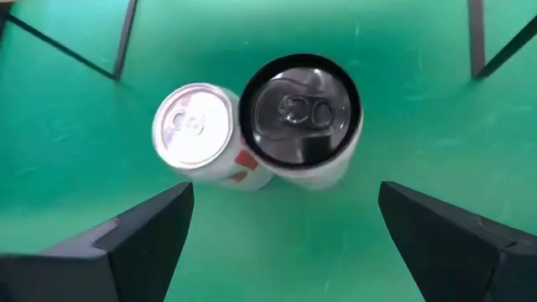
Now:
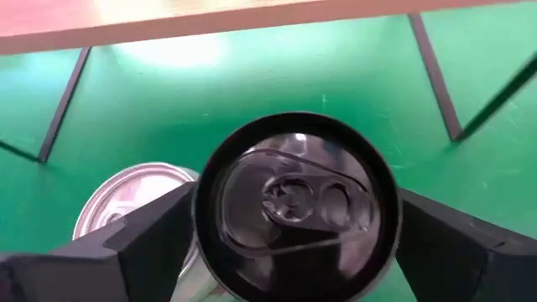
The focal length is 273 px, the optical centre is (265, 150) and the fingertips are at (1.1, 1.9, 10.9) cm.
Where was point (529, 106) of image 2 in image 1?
out of view
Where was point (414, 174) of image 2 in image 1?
[426, 106]
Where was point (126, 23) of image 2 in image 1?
out of view
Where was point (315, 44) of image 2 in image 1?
out of view
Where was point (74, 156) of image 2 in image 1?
[140, 75]
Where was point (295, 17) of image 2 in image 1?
out of view
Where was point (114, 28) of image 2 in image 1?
out of view
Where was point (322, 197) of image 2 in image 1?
[315, 109]
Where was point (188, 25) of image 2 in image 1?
out of view
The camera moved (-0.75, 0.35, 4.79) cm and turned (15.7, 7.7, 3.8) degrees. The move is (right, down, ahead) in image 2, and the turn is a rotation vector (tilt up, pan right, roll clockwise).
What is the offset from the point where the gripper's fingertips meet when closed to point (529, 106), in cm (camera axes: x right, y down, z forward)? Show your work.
Same point in image 1: out of view, so can't triangulate
Estimated depth ≈ 23.6 cm
Right of the camera ≈ 23.2 cm
Down from the camera ≈ -3.9 cm
From the fingertips = (right, down, depth) - fingertips = (23.2, -3.9, 23.6) - (1.1, 1.9, 10.9) = (22.1, -5.8, 12.7) cm
Between the fingers? no
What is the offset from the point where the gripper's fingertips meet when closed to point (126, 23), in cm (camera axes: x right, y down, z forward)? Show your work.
Same point in image 1: out of view, so can't triangulate
Estimated depth ≈ 12.7 cm
Right of the camera ≈ -6.6 cm
Down from the camera ≈ -6.0 cm
From the fingertips = (right, down, depth) - fingertips = (-6.6, -6.0, 12.7) - (1.1, 1.9, 10.9) = (-7.7, -7.9, 1.8) cm
Between the fingers? no
